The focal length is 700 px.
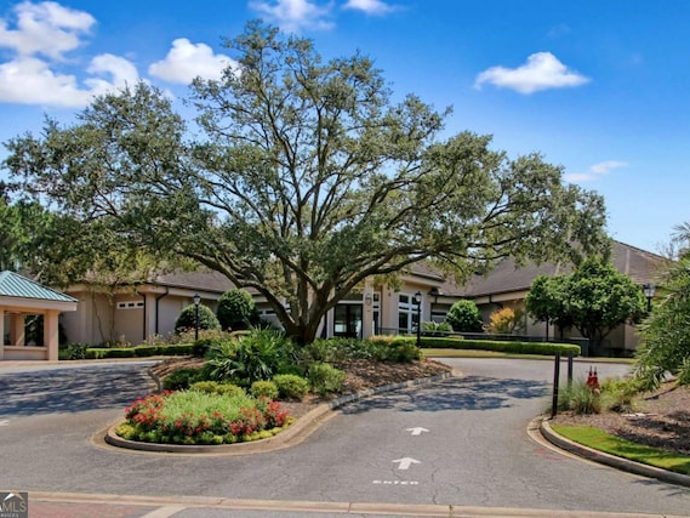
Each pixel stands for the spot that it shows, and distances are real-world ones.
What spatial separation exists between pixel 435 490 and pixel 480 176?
1209 cm

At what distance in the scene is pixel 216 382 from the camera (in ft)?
54.9

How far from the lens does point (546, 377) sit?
2306cm

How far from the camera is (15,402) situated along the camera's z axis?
1842cm

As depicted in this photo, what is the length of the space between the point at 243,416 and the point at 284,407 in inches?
110

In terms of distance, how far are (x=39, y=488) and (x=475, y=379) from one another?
1607 centimetres

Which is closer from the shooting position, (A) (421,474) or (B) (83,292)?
(A) (421,474)

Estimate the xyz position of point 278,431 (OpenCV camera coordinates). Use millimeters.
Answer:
(-1288, 3324, 13582)

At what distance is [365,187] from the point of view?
75.0 ft

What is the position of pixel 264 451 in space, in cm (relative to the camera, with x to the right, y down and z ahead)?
(-140, 338, 1233)

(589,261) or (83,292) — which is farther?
(83,292)

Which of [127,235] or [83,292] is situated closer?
[127,235]

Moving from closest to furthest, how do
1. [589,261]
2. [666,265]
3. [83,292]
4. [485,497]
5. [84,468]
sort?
[485,497]
[84,468]
[666,265]
[589,261]
[83,292]

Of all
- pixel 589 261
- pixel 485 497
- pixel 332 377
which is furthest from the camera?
pixel 589 261

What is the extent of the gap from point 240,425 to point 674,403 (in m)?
9.63

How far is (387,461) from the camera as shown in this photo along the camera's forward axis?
11.3m

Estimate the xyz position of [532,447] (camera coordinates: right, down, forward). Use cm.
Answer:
(333, 333, 1249)

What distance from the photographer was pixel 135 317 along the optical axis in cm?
4260

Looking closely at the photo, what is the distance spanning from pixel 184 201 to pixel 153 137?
2.25 m

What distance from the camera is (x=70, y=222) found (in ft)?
65.9

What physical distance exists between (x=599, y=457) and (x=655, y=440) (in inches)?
63.2

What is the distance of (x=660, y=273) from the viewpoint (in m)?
13.2

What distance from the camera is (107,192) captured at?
20077 mm
